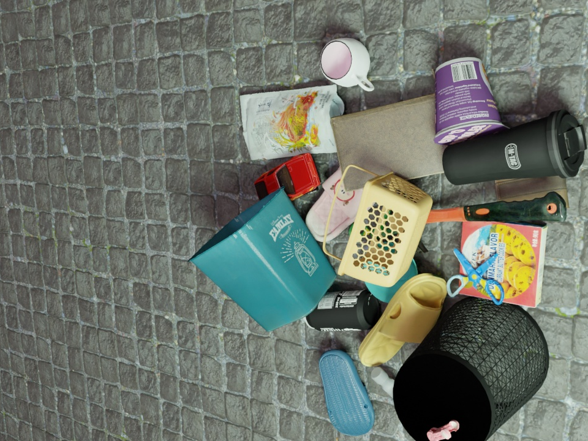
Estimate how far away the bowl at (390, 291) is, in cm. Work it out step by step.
Edge pixels: (369, 290), (417, 267)
Actual size ≈ 10.6 cm
Size in pixels = √((417 - 369)² + (290 - 267)²) = 53 px
Focal length ≈ 560 px
Distance = focal length · actual size / size in pixels = 560 · 10.6 / 53 = 112.0 cm
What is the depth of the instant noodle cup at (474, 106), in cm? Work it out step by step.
Edge pixels: (462, 57), (462, 140)
Actual size ≈ 14.3 cm
Size in pixels = 140 - 57 = 83 px
Distance = focal length · actual size / size in pixels = 560 · 14.3 / 83 = 96.5 cm
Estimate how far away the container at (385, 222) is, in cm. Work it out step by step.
Edge pixels: (403, 178), (371, 284)
Actual size ≈ 19.9 cm
Size in pixels = √((403 - 371)² + (284 - 178)²) = 111 px
Distance = focal length · actual size / size in pixels = 560 · 19.9 / 111 = 100.4 cm
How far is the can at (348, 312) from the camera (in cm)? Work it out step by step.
Edge pixels: (306, 316), (381, 314)
Actual size ≈ 15.5 cm
Size in pixels = √((381 - 306)² + (316 - 314)²) = 75 px
Distance = focal length · actual size / size in pixels = 560 · 15.5 / 75 = 115.7 cm
